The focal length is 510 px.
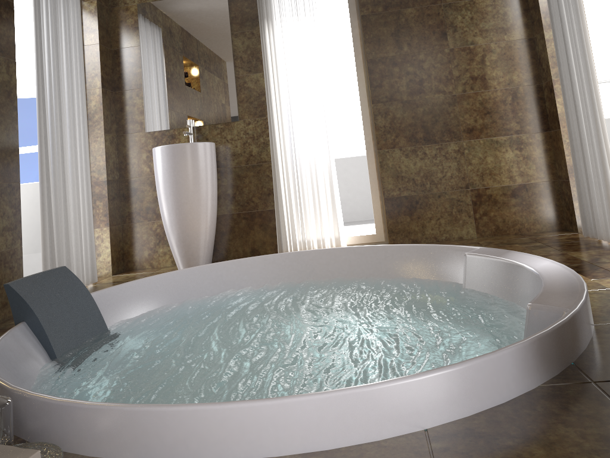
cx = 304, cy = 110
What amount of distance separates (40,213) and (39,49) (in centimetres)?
100

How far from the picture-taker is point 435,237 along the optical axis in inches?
149

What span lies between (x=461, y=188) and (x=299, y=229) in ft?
4.08

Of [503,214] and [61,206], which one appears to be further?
[503,214]

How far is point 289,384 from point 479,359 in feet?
1.71

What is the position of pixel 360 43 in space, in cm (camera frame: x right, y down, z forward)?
(45, -54, 416)

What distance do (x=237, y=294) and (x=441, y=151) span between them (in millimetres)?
2127

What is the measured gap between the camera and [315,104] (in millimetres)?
3978

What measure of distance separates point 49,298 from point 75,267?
169 centimetres

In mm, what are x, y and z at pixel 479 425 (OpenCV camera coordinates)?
(296, 532, 870)

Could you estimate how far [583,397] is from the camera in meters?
0.93

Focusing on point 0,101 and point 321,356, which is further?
point 0,101

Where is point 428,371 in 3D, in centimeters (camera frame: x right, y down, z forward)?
(22, 46, 90)

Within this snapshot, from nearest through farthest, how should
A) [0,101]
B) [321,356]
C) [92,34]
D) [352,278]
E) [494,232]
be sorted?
[321,356] < [352,278] < [0,101] < [494,232] < [92,34]

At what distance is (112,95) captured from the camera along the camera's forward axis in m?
4.18

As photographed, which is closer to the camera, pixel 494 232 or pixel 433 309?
pixel 433 309

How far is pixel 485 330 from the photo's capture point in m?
1.50

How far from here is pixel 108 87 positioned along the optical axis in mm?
4139

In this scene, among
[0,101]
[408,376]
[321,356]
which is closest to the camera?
[408,376]

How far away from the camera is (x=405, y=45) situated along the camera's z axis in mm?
3991

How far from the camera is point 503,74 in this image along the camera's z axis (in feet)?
12.7

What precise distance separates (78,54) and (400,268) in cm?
268

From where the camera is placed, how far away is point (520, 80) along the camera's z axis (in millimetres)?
3861
